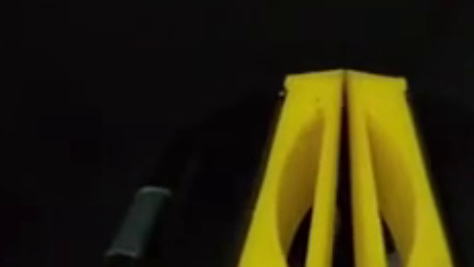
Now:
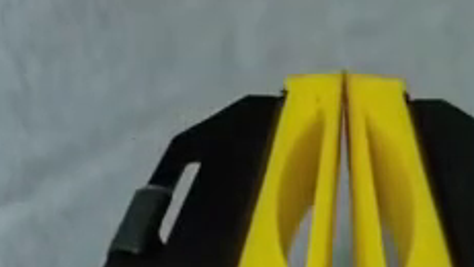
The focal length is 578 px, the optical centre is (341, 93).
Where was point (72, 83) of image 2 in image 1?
out of view
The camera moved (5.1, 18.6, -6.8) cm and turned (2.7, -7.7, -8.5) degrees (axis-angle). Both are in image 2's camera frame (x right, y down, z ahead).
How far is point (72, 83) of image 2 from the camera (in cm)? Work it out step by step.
In image 1: out of view, so can't triangulate
Estimated depth ≈ 22.0 cm
